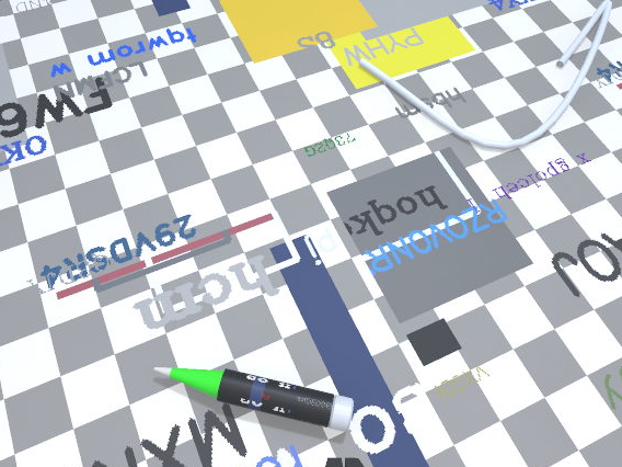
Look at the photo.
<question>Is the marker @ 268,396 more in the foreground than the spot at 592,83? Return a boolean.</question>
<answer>True</answer>
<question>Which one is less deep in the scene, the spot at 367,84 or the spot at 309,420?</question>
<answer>The spot at 309,420.</answer>
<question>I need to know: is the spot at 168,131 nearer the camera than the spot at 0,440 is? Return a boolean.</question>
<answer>False</answer>
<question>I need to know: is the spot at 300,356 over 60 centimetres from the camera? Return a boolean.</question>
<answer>False</answer>
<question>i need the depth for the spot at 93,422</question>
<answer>24.6 centimetres.</answer>
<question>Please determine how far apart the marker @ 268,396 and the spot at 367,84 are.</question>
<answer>21.9 centimetres.</answer>
